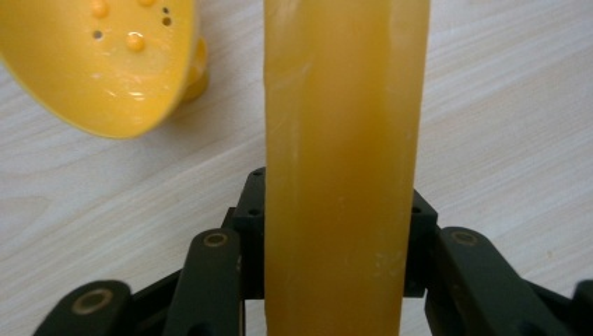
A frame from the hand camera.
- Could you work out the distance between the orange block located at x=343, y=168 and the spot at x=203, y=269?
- 3.5 centimetres
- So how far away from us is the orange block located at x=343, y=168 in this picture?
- 6.1 centimetres
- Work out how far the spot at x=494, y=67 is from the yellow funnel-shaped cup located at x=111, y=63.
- 20.3 centimetres
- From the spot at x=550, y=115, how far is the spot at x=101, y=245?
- 26.9 centimetres
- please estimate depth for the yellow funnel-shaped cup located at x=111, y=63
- 13.3 centimetres
